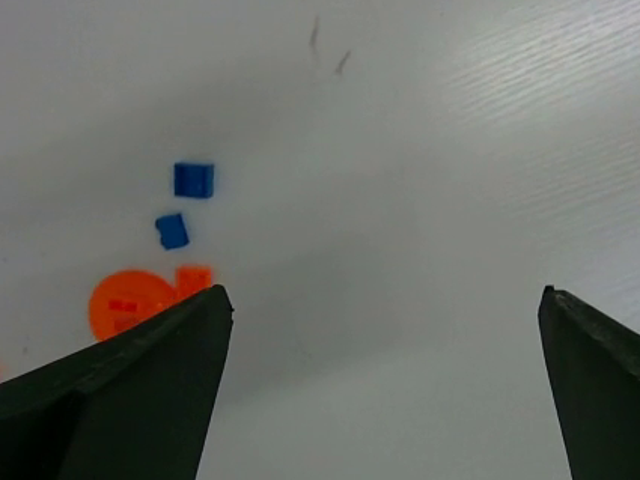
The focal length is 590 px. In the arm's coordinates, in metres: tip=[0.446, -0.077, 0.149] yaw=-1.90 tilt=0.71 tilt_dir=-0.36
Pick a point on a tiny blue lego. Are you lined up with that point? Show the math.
Tiny blue lego: pixel (190, 175)
Where the gripper would land if it went straight down: (388, 222)
Offset right in the picture ~ -0.091 m
Offset up in the picture ~ 0.025 m
Picture right, in the arm's axes = (cos(yaw), sin(yaw)) = (cos(-1.90), sin(-1.90)) = (-0.323, -0.946)
Picture up, in the arm's axes = (-sin(yaw), cos(yaw)) = (0.946, -0.323)
Move = offset right * picture right + offset up * picture up = -0.091 * (-0.323, -0.946) + 0.025 * (0.946, -0.323) = (0.053, 0.078) m
Goal = tip + move = (0.446, -0.077) + (0.053, 0.078) = (0.499, 0.001) m
Distance to move = sqrt(0.053**2 + 0.078**2) = 0.094 m
Lined up (within 0.02 m)? 0.094 >= 0.02, so no
